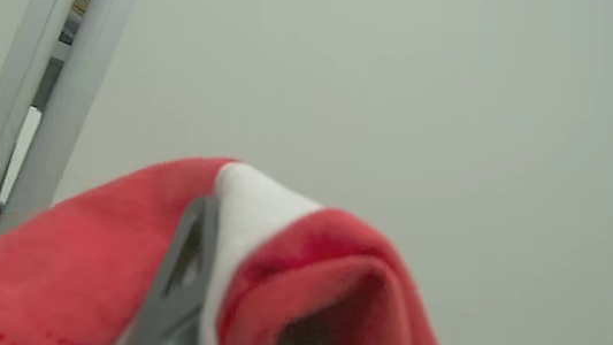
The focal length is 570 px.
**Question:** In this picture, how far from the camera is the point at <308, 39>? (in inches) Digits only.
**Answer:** 23

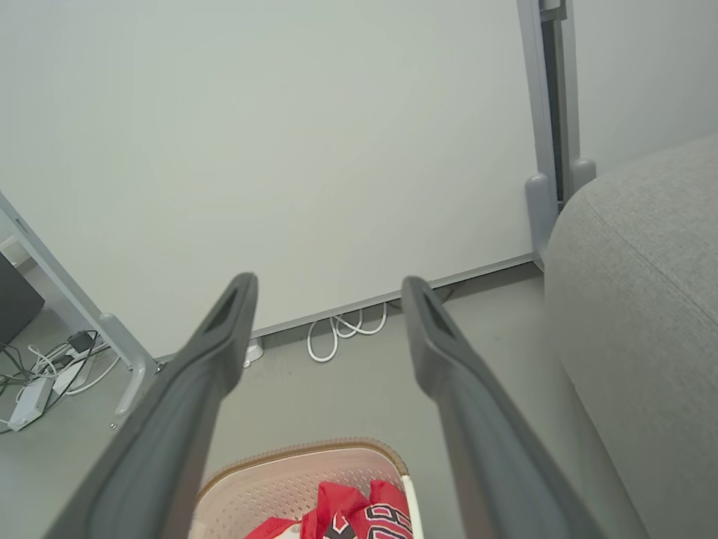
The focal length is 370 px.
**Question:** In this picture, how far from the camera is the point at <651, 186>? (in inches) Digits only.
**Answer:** 14

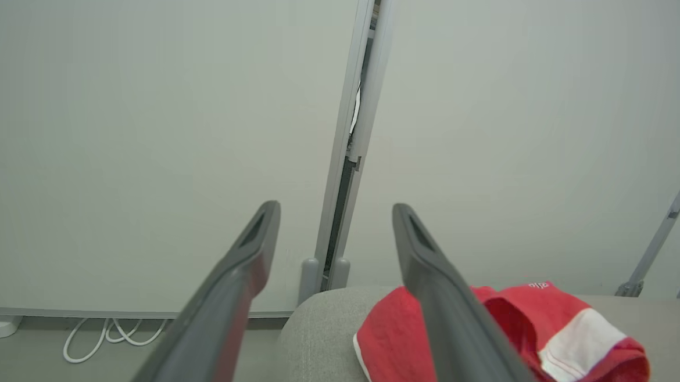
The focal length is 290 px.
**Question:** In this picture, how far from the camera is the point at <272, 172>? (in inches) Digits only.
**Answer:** 23

